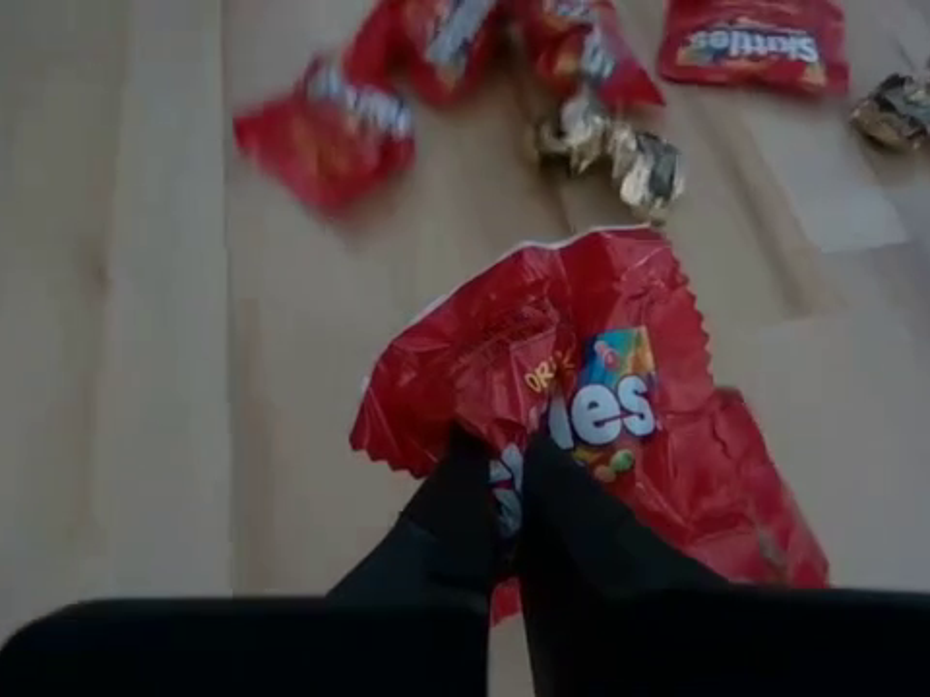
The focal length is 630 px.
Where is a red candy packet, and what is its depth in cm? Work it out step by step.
Position in the image: (739, 41)
Opposite edges: (661, 47), (843, 47)
Size in the image = 843 − 661 = 182 px
Physical size ≈ 8.3 cm
Depth = focal length × physical size / size in the image = 630 × 8.3 / 182 = 28.7 cm
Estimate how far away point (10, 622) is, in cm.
19.1
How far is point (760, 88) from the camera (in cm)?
28.7
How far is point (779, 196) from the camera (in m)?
0.26
